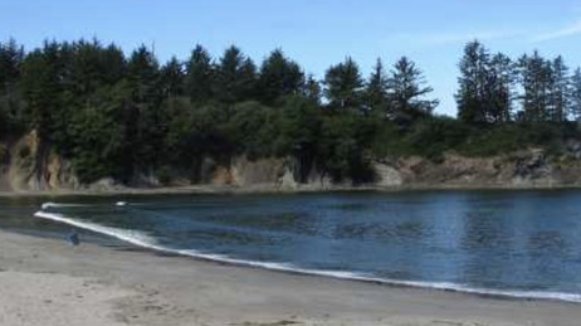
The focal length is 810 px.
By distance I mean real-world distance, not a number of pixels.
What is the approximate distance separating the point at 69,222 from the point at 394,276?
99.7 ft

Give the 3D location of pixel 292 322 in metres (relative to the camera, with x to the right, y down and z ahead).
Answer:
(0.05, 3.33, 17.05)

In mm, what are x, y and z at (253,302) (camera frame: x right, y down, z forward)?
(-908, 3472, 20406)

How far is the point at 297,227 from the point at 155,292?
95.1ft

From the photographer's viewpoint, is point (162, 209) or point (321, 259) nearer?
point (321, 259)

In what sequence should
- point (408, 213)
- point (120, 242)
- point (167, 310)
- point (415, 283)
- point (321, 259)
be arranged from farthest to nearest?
point (408, 213), point (120, 242), point (321, 259), point (415, 283), point (167, 310)

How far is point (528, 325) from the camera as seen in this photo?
678 inches

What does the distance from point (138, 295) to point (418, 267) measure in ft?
43.1

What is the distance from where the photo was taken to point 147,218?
58.0 metres

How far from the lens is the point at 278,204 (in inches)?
3066

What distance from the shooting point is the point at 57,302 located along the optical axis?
1852cm

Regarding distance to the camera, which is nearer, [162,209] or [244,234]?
[244,234]

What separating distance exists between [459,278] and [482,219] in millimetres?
30373

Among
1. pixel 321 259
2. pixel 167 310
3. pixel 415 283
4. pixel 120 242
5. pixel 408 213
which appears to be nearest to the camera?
pixel 167 310

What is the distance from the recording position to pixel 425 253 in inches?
1403

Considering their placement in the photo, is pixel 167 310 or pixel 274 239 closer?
pixel 167 310

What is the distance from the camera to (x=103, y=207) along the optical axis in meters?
72.9

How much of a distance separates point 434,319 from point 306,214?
146ft

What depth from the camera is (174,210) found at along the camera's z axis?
67682 millimetres

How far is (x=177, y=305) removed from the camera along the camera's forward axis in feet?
63.6

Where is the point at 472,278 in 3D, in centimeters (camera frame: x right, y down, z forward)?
(615, 393, 2713)

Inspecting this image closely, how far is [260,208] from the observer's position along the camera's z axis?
71.2 meters

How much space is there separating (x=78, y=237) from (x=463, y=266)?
18248 mm
